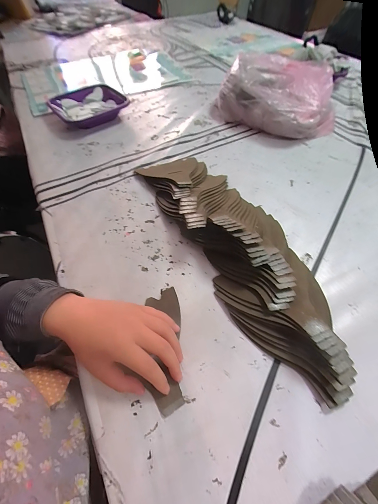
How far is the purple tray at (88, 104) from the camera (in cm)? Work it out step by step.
Endpoints: (58, 117), (126, 96)
Physical size ~ 19.5 cm
Size in pixels = sqrt((126 - 58)**2 + (117 - 96)**2) = 71 px
Focal length ~ 230 px
Distance from the camera = focal length * physical size / size in pixels = 230 * 19.5 / 71 = 63.2 cm
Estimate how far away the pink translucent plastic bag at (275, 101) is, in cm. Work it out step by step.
Endpoints: (218, 96), (331, 96)
Physical size ~ 30.2 cm
Size in pixels = 331 - 218 = 113 px
Distance from the camera = focal length * physical size / size in pixels = 230 * 30.2 / 113 = 61.5 cm
